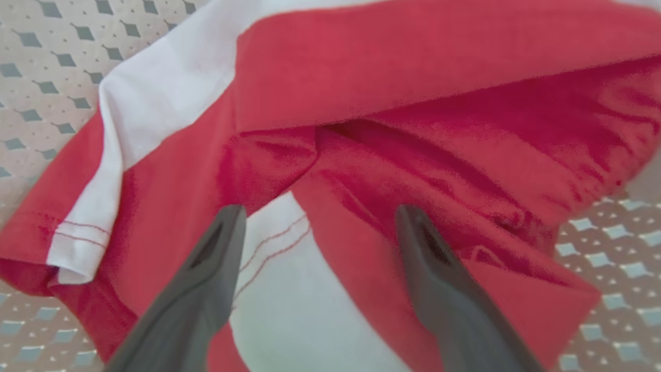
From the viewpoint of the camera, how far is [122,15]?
0.153m

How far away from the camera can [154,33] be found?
170 millimetres

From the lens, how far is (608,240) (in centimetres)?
12.4

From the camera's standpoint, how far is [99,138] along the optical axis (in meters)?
0.168

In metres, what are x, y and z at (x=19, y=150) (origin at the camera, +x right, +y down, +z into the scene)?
(-0.131, -0.015, 0.154)

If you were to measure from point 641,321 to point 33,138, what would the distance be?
0.733ft

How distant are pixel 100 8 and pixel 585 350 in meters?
0.206

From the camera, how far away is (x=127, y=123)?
164 mm

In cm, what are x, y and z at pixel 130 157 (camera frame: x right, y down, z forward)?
(-9.0, -1.3, 16.9)

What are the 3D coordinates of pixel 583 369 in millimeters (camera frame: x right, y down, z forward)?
(72, 52, 108)

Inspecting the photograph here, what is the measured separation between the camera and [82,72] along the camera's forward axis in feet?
0.511

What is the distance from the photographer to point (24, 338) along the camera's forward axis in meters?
0.152

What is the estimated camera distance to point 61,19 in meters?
0.134

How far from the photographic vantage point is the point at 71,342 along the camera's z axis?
0.164m

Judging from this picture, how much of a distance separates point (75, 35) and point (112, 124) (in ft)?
0.126

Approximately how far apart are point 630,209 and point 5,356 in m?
0.230

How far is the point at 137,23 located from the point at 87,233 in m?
0.095
